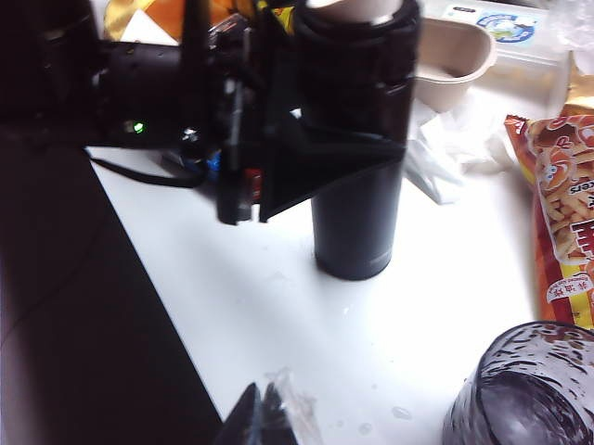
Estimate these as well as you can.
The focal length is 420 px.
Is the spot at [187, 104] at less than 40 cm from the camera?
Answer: yes
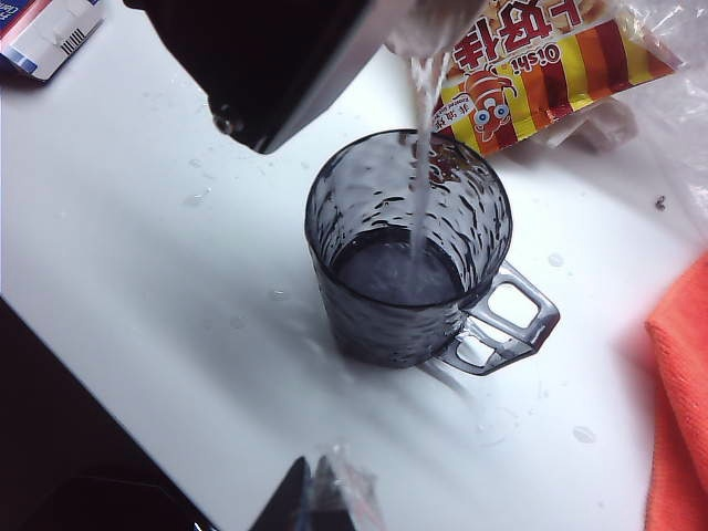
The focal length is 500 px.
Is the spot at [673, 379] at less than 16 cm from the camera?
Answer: no
